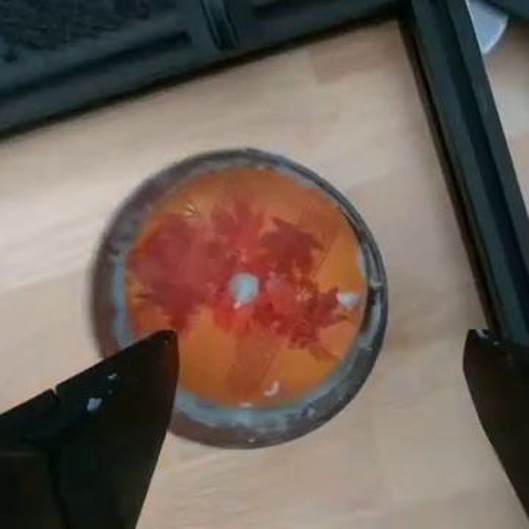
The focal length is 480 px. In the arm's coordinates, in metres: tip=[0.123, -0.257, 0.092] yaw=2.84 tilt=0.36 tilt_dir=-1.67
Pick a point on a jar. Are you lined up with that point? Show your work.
Jar: pixel (238, 291)
Where the gripper would land: (317, 336)
Offset right in the image: about -0.022 m
Offset up in the image: about 0.012 m
Image right, in the arm's axes = (cos(yaw), sin(yaw)) = (cos(2.84), sin(2.84)) = (-0.955, 0.297)
Image up, in the arm's axes = (-sin(yaw), cos(yaw)) = (-0.297, -0.955)
Move = offset right * image right + offset up * image up = -0.022 * (-0.955, 0.297) + 0.012 * (-0.297, -0.955) = (0.017, -0.018) m
New position = tip + move = (0.123, -0.257) + (0.017, -0.018) = (0.140, -0.275) m
Distance to move = sqrt(0.017^2 + (-0.018)^2) = 0.025 m
Lined up (within 0.02 m)? 0.025 >= 0.02, so no
